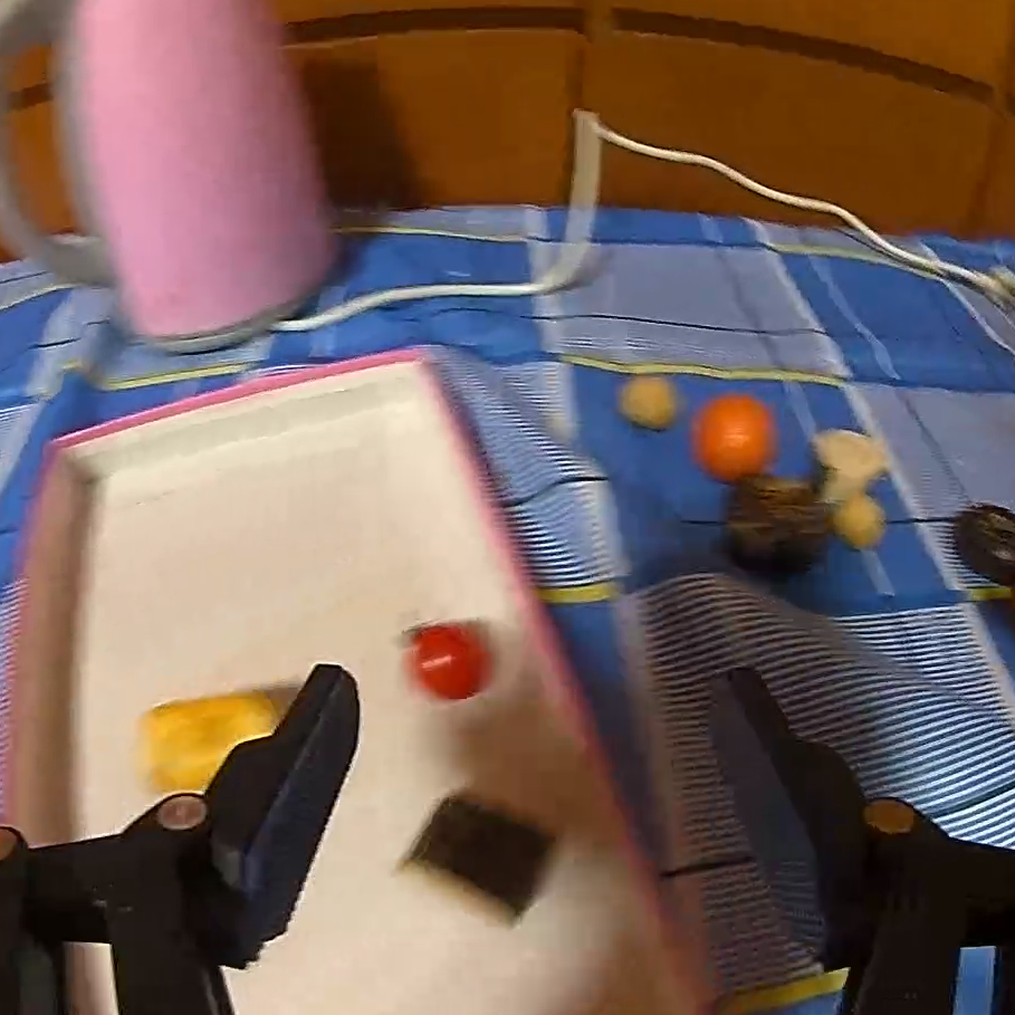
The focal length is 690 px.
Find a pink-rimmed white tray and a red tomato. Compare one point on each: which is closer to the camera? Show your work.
Pink-rimmed white tray: pixel (271, 432), depth ≈ 30.7 cm
Red tomato: pixel (447, 658), depth ≈ 20.9 cm
Depths: 20.9 < 30.7
Answer: red tomato
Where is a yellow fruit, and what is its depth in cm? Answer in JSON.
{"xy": [202, 727], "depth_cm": 18.1}
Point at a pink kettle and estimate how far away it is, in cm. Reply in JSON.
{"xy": [191, 128], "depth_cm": 27.9}
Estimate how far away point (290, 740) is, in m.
0.088
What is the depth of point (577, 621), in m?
0.249
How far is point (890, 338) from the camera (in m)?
0.406
